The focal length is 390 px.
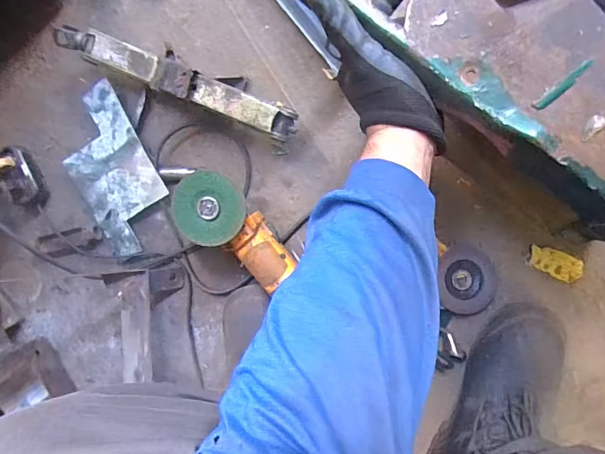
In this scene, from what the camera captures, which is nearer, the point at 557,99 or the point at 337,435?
the point at 337,435

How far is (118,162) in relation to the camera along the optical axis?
60.0cm

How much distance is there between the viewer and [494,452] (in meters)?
0.46

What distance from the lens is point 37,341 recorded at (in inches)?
25.61

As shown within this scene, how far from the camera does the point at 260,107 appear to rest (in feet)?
1.70

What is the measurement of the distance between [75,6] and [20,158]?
25.1cm

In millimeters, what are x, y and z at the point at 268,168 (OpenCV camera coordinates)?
(-51, -88, 594)

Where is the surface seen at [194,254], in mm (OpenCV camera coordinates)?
(-170, 43, 620)

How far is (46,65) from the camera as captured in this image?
0.62 m

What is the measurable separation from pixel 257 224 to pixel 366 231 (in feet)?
0.95

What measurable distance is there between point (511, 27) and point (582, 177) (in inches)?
4.99

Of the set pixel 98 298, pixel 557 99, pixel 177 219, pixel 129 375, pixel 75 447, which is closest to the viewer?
pixel 75 447

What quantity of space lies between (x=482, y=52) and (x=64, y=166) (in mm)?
615

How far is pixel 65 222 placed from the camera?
0.65m

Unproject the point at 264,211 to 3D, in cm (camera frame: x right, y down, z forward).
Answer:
(-5.8, -2.4, 60.3)

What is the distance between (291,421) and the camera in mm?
201

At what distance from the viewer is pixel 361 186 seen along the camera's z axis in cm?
29.2

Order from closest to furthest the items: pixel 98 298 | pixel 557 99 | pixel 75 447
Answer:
pixel 75 447
pixel 557 99
pixel 98 298

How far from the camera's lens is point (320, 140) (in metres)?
0.57

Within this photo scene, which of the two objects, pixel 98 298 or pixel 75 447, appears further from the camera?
pixel 98 298

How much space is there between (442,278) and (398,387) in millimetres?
366

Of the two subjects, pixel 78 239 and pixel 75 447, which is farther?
pixel 78 239

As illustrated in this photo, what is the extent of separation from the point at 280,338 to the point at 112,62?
493 millimetres
